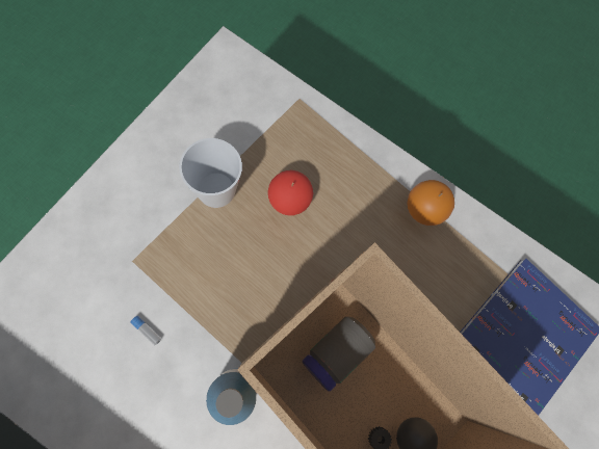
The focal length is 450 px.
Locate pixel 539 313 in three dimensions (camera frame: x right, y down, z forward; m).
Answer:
(0.382, 0.142, 0.711)

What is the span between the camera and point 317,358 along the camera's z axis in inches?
24.40

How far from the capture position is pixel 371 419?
2.155 ft

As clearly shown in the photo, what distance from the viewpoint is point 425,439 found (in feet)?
1.98

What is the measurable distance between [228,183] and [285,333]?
334mm

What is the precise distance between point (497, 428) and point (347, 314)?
9.84 inches

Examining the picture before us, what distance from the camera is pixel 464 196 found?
772 millimetres

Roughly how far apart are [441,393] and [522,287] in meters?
0.22

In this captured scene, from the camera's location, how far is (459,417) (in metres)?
0.67

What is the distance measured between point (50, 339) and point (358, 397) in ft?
1.49

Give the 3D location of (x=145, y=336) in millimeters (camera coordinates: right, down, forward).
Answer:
(-224, 162, 651)

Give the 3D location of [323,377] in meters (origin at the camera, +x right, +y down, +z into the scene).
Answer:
(0.033, 0.209, 0.609)

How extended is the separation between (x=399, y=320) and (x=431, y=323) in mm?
89

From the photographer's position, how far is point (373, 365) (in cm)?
67.7

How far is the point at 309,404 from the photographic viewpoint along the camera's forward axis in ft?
2.14

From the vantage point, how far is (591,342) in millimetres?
707

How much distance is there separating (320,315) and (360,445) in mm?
193

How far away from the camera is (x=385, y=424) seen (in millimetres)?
657
